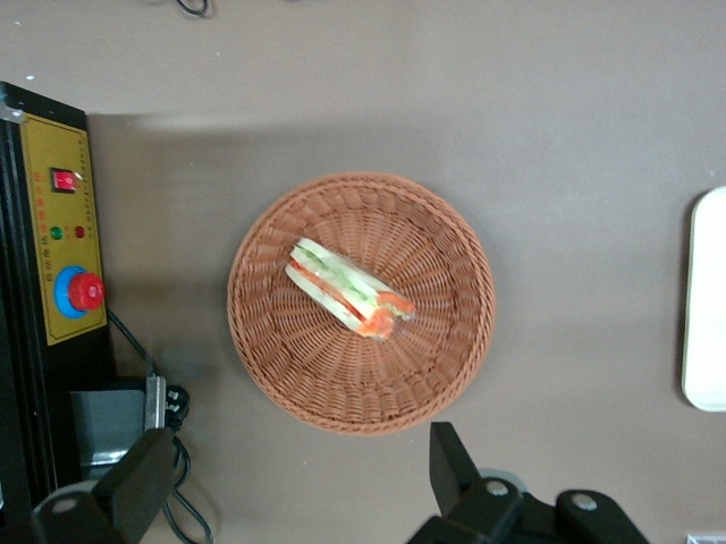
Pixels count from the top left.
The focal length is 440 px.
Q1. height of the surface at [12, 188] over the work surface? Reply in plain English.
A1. It's 13.7 cm up.

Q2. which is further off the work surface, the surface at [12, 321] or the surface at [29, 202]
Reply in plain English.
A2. The surface at [12, 321] is higher.

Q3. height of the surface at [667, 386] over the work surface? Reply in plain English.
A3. It's 0.0 cm up.

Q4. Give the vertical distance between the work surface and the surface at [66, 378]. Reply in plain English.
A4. Its height is 9.1 cm.

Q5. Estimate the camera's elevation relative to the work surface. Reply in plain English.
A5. The camera is at 52.8 cm.

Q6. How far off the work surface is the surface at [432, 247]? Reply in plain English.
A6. It's 1.5 cm up.

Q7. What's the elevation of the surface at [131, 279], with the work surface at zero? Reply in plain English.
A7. It's 0.0 cm up.

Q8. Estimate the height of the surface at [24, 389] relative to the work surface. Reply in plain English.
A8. It's 13.6 cm up.

